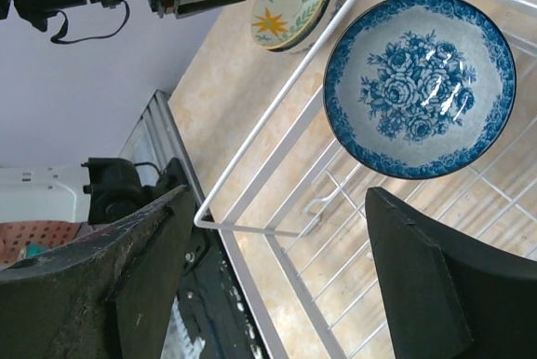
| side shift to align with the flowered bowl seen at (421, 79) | right by 4.0 inches |
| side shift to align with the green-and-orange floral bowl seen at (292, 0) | right by 0.4 inches |
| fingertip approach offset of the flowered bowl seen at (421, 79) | 5.1 inches |
